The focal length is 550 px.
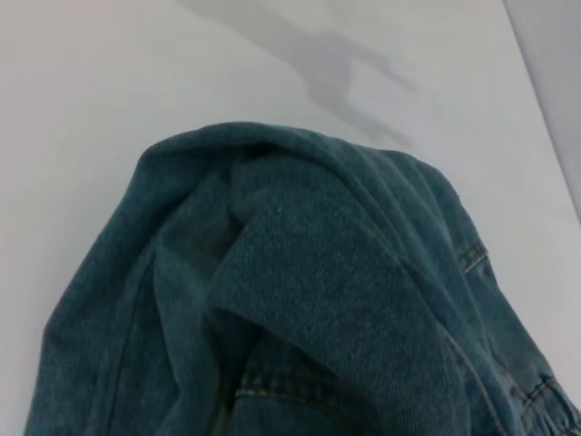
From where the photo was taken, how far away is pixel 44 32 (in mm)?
303

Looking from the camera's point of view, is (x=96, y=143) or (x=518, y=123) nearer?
(x=96, y=143)

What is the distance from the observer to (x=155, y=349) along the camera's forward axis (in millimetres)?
176

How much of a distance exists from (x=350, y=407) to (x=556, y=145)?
409 millimetres

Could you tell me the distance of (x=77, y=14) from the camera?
1.052 feet

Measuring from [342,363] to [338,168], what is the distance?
5.8cm

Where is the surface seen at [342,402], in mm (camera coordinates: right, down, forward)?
(13, 52, 157)

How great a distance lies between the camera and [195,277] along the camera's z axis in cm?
17.4

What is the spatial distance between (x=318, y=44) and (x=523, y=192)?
0.195 meters

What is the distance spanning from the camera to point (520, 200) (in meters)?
0.423

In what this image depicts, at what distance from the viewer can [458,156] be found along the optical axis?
1.372 ft

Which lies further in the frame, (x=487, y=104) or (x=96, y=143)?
(x=487, y=104)

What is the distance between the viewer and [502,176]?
16.88 inches

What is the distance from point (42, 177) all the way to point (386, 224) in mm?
171

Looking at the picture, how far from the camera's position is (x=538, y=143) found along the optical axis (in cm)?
48.1

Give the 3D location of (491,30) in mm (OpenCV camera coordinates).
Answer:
(199, -193, 566)

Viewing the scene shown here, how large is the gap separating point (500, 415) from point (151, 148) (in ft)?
0.467

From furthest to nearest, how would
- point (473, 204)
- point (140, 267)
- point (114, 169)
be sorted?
point (473, 204)
point (114, 169)
point (140, 267)

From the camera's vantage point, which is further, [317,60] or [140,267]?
[317,60]

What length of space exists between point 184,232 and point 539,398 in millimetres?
173

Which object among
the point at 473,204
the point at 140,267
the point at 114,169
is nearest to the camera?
the point at 140,267

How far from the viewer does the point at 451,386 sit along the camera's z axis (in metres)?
0.151

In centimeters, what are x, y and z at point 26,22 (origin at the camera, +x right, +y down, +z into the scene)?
(-14.6, -10.7, 30.1)
